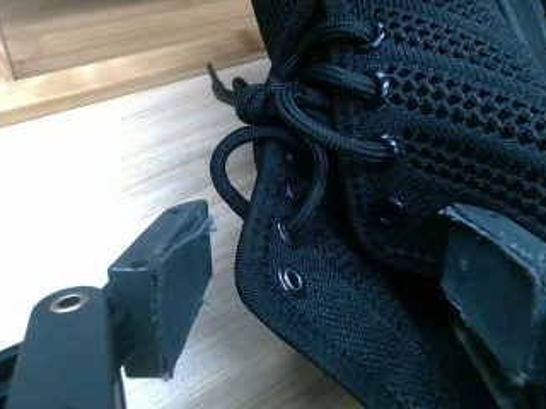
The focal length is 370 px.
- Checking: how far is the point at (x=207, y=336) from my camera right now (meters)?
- About 0.154 m.
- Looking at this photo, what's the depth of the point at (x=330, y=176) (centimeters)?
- 10.4 cm or so.
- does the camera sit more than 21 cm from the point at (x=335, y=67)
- no
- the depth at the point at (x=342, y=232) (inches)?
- Depth: 4.1 in.
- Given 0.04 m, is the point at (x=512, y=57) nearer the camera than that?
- no
